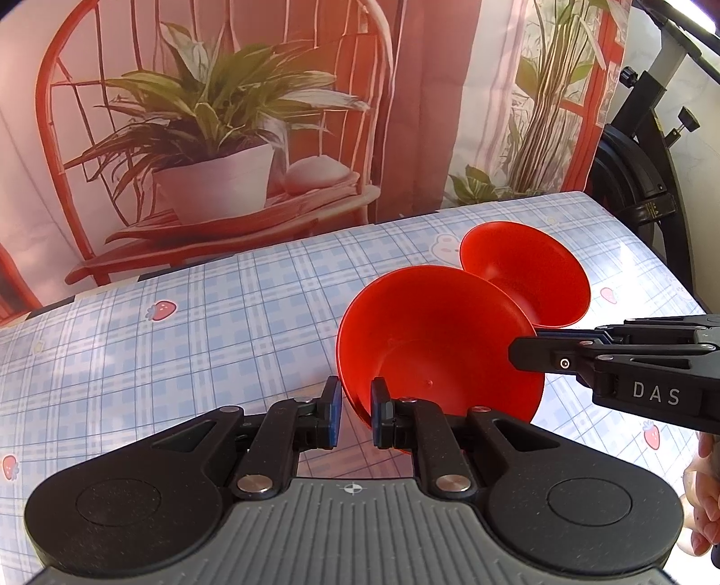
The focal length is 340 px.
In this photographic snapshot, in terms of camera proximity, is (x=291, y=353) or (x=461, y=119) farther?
(x=461, y=119)

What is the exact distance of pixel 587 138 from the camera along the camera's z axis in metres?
0.495

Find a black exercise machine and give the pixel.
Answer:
[639,149]

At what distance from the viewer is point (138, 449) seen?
0.207ft

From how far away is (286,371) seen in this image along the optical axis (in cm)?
24.2

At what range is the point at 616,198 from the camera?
599 mm

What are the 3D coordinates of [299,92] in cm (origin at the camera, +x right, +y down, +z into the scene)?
(-5.9, -23.5, 31.7)

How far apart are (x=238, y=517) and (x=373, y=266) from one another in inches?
11.02

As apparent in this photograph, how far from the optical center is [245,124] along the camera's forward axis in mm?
321

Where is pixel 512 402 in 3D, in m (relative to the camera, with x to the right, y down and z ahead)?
(0.093, 0.057, 0.175)

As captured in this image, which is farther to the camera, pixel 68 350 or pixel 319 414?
pixel 68 350

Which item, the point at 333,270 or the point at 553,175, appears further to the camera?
the point at 553,175

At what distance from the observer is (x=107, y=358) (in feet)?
0.781

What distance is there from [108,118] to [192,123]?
0.325 ft

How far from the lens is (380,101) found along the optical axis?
36.2cm

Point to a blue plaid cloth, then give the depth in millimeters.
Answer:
(180, 342), 254 millimeters

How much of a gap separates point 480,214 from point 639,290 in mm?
233

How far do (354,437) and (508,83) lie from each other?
0.506 m

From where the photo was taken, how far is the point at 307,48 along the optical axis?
0.912ft
